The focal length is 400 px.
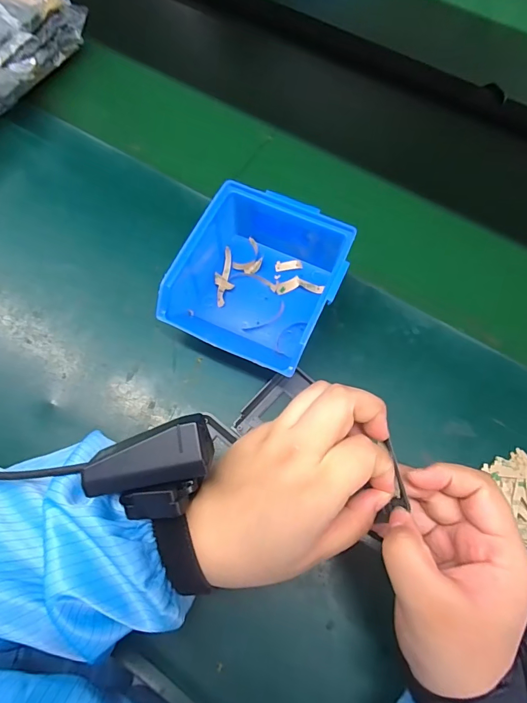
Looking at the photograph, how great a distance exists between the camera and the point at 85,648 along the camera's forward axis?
0.211 m

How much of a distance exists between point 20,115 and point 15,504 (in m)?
0.448

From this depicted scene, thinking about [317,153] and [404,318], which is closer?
[404,318]

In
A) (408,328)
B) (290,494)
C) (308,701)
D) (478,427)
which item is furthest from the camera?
(408,328)

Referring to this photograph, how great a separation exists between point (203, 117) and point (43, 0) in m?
0.204

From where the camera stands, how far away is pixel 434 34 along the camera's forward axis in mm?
1015

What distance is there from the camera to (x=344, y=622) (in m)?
0.281

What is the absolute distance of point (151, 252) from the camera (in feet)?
1.250

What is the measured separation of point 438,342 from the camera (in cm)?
36.2

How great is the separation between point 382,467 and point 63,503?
0.175 meters

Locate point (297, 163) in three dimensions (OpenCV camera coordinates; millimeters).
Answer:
(39, -217, 460)

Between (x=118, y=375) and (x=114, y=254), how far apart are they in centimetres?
12.1

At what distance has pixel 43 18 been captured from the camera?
17.18 inches

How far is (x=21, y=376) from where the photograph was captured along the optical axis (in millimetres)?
338

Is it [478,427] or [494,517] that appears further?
[478,427]

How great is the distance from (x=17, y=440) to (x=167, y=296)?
6.57 inches

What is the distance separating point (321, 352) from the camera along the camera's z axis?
1.150 ft

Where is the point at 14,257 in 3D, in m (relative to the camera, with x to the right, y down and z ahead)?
(-0.238, -0.089, 0.380)

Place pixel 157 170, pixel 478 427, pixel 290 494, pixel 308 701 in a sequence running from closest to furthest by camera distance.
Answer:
pixel 290 494, pixel 308 701, pixel 478 427, pixel 157 170

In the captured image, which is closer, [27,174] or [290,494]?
[290,494]

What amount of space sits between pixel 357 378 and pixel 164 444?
0.189 m

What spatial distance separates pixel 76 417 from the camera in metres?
0.329

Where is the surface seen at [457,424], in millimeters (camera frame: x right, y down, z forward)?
(163, 61, 335)
